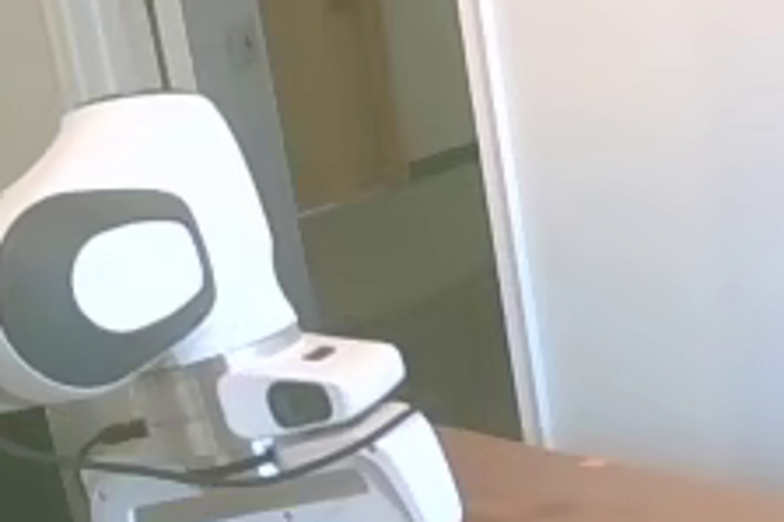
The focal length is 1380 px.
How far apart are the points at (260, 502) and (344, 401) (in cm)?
8.8
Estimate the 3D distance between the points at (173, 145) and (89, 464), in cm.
19.8
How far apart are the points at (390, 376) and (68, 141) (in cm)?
18.7
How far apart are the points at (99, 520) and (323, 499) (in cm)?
13.4
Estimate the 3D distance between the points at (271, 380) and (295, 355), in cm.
2.7
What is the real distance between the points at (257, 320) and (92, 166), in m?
0.11
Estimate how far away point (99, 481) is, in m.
0.72
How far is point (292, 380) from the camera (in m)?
0.66
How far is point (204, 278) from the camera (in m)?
0.63
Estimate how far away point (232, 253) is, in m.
0.67
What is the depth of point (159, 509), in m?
0.72
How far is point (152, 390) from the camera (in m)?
0.67
